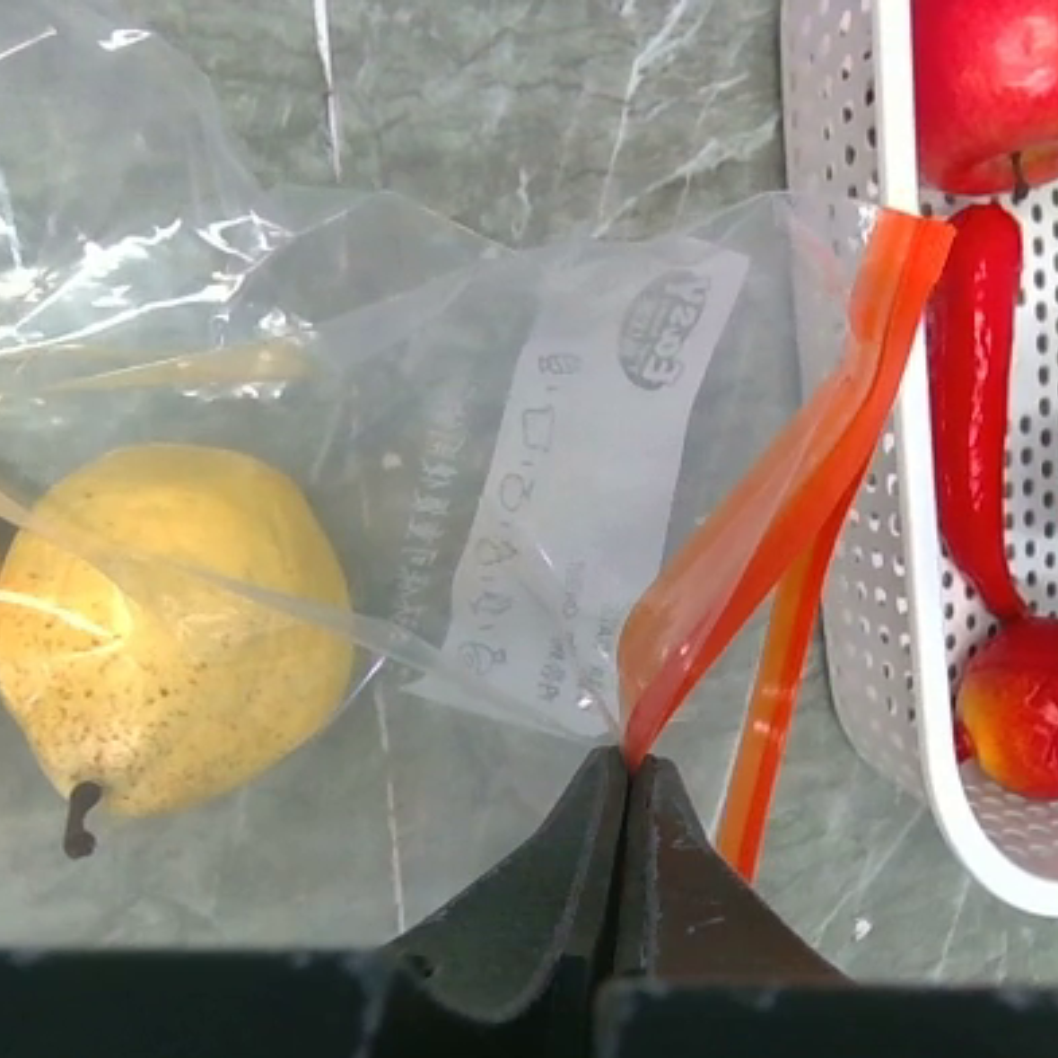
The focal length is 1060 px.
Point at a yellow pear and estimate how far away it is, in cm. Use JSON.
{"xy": [154, 687], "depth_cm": 22.4}
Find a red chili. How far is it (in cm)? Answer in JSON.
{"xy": [973, 310], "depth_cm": 35.1}
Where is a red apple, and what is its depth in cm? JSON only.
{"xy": [1027, 82], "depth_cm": 30.5}
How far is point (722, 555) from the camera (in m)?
0.137
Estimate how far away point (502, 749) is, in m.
0.328
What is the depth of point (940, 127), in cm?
31.8
